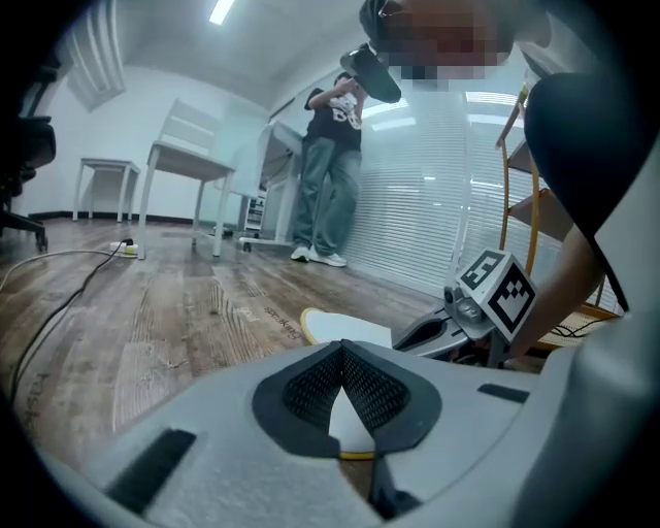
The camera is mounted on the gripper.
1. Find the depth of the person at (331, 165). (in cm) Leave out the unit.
88
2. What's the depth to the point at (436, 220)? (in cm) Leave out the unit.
71
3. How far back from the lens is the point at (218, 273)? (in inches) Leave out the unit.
17
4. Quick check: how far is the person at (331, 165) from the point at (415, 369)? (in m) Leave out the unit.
1.06
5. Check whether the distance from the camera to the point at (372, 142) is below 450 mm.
no
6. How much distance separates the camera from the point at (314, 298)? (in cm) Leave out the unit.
42
